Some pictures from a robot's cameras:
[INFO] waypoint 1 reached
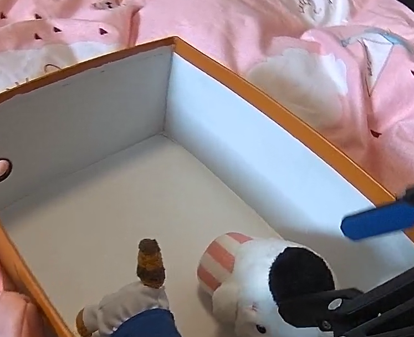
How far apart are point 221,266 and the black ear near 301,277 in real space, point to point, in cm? around 8.5 cm
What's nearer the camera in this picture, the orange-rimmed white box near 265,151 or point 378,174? the orange-rimmed white box near 265,151
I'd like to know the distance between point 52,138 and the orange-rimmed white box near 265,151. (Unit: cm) around 17.8 cm
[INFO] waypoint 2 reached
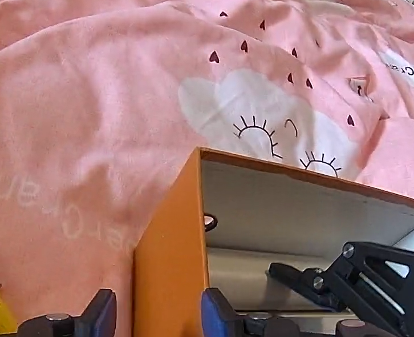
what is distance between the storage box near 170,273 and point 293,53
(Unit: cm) around 43.5 cm
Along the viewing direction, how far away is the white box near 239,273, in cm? around 29.5 cm
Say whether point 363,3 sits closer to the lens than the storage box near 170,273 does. no
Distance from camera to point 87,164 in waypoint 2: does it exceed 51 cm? no
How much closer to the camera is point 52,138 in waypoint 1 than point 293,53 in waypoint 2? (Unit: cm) 23.1 cm
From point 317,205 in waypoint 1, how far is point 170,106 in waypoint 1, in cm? around 18.0 cm
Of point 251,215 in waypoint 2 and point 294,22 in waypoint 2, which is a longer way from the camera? point 294,22 in waypoint 2
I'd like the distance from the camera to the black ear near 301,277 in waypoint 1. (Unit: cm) around 20.3 cm
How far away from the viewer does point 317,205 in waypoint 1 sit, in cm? around 31.7 cm
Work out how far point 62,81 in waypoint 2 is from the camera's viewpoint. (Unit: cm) around 32.1 cm
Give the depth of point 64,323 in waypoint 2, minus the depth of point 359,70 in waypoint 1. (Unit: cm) -34.5 cm
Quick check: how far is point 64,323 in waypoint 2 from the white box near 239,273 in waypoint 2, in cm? around 20.8 cm
